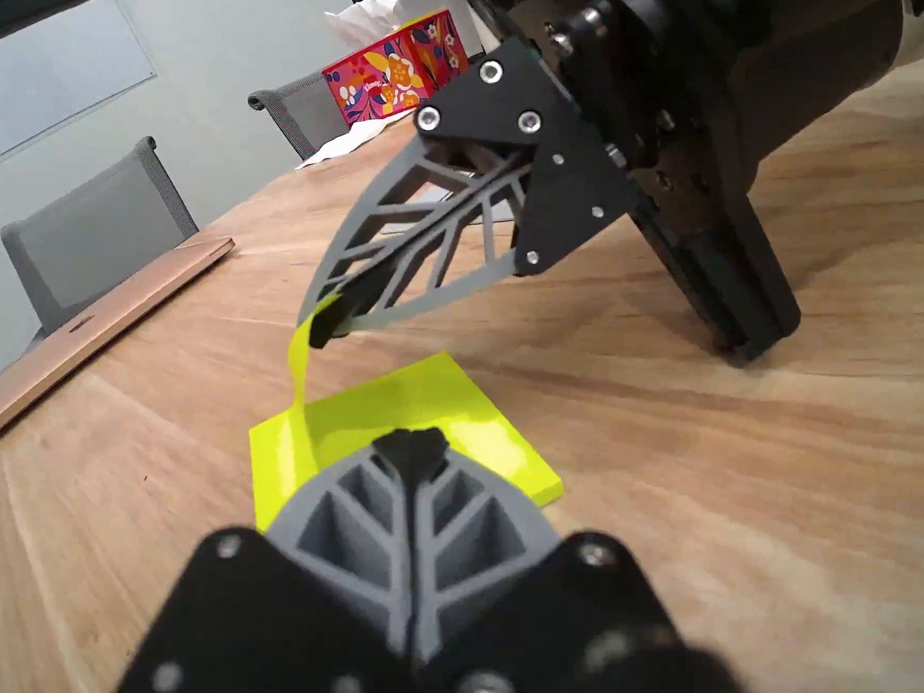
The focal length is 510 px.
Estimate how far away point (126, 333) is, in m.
0.447
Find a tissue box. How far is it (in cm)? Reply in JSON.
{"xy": [399, 69], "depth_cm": 79.9}
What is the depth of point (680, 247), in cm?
12.8
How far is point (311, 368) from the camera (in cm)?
23.7
